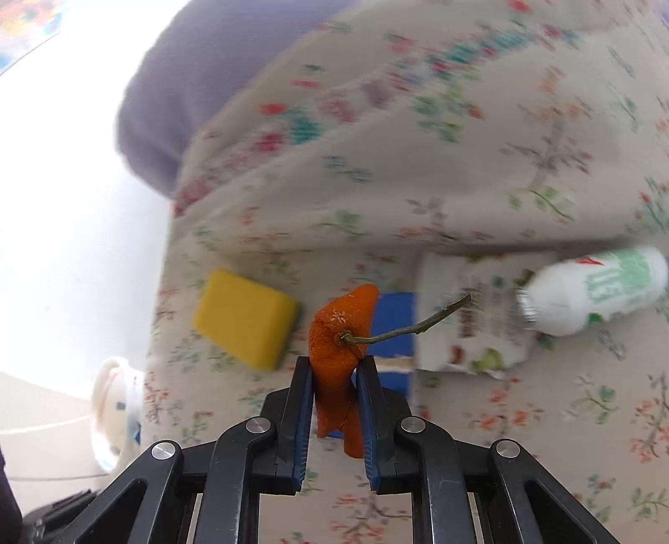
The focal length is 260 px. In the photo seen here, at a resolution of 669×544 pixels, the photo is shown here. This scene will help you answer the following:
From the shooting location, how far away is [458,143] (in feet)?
0.36

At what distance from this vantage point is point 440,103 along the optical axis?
10.0cm

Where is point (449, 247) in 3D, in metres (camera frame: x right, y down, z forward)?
(0.072, -0.021, 0.151)

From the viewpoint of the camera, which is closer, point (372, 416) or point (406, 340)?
point (372, 416)

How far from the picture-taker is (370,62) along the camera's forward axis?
0.10m

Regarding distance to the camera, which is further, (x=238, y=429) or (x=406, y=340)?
(x=406, y=340)

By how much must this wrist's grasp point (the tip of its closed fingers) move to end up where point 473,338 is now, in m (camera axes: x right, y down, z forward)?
(0.081, -0.003, 0.008)

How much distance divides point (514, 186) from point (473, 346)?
0.10m

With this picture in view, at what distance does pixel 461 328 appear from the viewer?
0.14m

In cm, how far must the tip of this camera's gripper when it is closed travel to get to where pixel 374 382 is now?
4.2

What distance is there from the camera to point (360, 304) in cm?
10.7

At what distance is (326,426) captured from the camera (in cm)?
11.1

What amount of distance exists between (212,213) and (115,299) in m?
0.73

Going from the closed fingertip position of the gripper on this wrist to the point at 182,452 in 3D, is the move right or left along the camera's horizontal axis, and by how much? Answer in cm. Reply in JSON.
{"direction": "left", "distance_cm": 4.4}

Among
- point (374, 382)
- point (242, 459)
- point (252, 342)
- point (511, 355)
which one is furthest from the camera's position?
point (252, 342)

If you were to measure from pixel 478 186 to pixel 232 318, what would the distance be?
18.7 centimetres

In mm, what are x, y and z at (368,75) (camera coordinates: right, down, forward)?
(17, -103, 100)

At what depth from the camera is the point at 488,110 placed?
0.308 feet

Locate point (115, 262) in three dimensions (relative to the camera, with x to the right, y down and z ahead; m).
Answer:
(-0.707, -0.063, 0.632)

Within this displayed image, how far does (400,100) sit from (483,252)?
102 mm

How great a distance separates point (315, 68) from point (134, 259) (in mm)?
906

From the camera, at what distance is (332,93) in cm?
11.1

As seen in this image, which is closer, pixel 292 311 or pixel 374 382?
pixel 374 382

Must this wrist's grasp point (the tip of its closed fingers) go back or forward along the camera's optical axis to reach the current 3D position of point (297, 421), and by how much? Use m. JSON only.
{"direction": "back", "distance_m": 0.058}

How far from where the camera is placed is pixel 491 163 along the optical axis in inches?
4.35

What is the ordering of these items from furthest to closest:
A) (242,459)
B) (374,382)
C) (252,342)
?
(252,342), (374,382), (242,459)

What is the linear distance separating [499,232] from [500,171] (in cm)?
3.5
